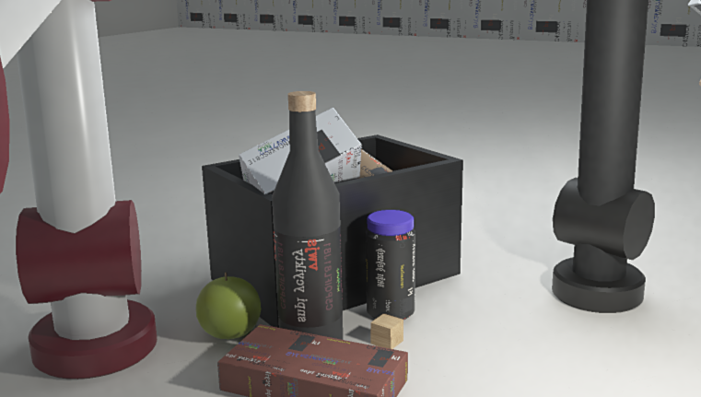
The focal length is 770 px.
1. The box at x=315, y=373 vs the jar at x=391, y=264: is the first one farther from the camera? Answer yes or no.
no
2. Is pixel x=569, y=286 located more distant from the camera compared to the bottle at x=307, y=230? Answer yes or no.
yes
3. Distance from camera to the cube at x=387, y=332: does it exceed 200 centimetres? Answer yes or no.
no
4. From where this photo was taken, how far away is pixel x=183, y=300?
103.6 centimetres
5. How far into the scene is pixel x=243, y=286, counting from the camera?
91.5 centimetres
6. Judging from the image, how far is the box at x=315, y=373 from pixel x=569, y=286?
38.5 centimetres
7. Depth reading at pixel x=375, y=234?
93.5 centimetres
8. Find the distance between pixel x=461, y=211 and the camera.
107.5 centimetres
